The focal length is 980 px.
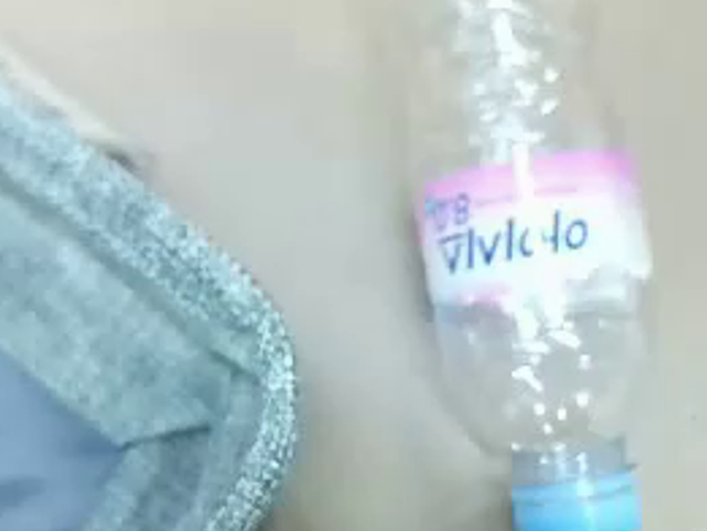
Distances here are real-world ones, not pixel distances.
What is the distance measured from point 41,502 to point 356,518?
0.275 ft

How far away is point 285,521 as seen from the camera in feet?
0.838

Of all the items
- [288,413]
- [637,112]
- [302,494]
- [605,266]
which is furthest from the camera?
[637,112]

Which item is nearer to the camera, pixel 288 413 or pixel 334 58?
pixel 288 413

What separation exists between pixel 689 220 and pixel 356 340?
0.354ft

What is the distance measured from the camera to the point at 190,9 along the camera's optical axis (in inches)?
10.97

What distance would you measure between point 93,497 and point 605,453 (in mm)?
131

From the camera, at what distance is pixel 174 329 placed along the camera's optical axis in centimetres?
24.0

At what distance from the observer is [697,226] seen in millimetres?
286

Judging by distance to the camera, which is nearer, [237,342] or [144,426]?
[237,342]

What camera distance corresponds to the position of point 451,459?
0.867 feet

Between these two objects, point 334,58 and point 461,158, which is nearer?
point 461,158

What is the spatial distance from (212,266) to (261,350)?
0.057 ft

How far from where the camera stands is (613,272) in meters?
0.223

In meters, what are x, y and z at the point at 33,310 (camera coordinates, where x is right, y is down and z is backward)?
(-0.082, 0.011, -0.245)

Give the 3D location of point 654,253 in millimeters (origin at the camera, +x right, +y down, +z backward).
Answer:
(89, -4, -283)

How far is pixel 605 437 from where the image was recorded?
0.768ft

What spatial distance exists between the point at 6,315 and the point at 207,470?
67mm

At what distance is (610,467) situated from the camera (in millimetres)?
232

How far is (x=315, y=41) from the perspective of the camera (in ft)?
0.923

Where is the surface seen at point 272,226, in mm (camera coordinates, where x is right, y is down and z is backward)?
(-22, -11, -270)

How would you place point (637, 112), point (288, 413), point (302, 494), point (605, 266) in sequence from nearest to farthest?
1. point (288, 413)
2. point (605, 266)
3. point (302, 494)
4. point (637, 112)

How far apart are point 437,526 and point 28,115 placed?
15.3cm
